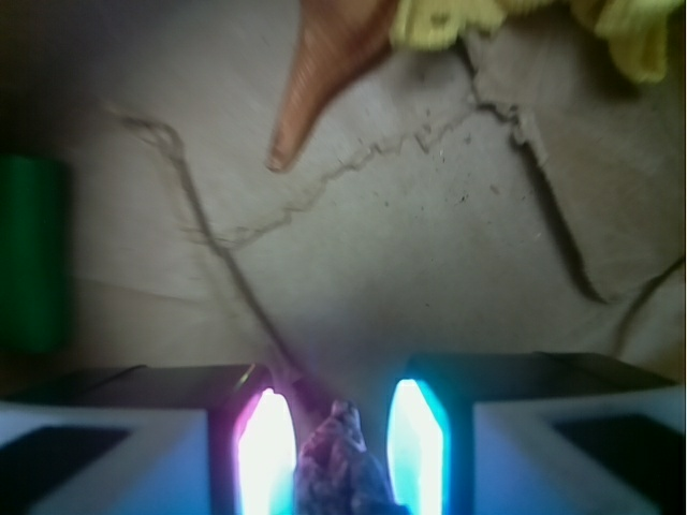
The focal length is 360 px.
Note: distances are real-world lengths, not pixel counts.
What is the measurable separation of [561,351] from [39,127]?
0.20 metres

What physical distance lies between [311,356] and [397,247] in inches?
1.89

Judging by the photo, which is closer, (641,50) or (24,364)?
(641,50)

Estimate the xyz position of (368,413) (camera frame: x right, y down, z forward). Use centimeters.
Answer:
(1.5, 5.4, 12.5)

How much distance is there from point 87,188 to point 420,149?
0.366ft

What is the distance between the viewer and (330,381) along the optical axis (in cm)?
12.4

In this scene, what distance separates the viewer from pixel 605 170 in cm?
11.0

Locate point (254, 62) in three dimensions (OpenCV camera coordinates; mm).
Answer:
(-23, -64, 111)

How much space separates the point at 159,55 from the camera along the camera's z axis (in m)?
0.11

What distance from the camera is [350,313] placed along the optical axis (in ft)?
0.40

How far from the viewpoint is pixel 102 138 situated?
0.368 ft

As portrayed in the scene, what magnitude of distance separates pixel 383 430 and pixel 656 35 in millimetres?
148

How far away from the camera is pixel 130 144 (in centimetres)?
11.3

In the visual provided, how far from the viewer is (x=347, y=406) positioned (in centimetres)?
12.2

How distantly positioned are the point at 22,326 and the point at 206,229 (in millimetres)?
68

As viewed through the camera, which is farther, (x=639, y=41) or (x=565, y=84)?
(x=565, y=84)

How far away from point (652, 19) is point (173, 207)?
149 mm

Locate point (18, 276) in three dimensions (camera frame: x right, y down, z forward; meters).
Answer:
(-0.097, 0.004, 0.104)

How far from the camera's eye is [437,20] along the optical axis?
0.288 ft

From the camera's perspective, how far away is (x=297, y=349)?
0.403ft
